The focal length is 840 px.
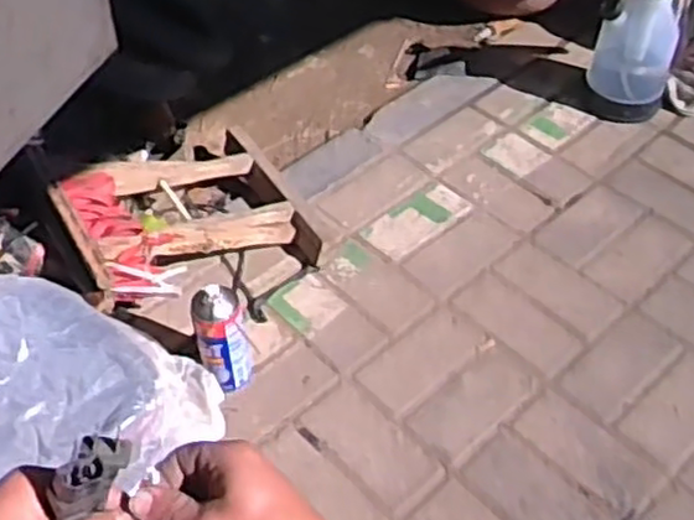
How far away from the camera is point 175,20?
1649 mm

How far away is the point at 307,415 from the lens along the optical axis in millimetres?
1128

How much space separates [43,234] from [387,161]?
57.0cm

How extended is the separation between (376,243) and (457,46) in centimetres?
58.9

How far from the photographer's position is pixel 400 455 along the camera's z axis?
109.2 cm

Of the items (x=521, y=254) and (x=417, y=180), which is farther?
(x=417, y=180)

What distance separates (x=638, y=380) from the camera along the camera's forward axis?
3.799 ft

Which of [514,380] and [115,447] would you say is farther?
[514,380]

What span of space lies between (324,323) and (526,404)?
30.6 cm

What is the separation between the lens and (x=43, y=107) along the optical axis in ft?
3.363

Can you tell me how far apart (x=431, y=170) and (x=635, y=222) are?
1.114 ft

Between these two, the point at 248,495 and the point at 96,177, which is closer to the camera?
the point at 248,495

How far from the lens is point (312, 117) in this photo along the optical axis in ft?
5.209

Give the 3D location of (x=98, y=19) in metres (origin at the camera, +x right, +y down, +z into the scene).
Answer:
(-0.320, -0.310, 1.085)

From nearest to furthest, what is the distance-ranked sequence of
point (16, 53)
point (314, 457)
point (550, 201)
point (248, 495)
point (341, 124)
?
point (248, 495) → point (16, 53) → point (314, 457) → point (550, 201) → point (341, 124)

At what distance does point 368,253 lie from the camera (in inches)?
52.02

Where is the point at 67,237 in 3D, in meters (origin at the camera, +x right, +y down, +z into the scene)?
(-0.381, -0.031, 1.151)

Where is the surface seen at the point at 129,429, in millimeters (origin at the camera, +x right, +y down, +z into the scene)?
(-250, 194, 969)

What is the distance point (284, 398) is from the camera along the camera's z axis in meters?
1.142

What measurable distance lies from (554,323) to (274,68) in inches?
31.60

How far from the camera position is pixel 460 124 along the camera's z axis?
1.503 m

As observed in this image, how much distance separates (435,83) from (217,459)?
121.0 cm

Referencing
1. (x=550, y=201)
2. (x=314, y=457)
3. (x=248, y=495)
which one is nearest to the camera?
(x=248, y=495)
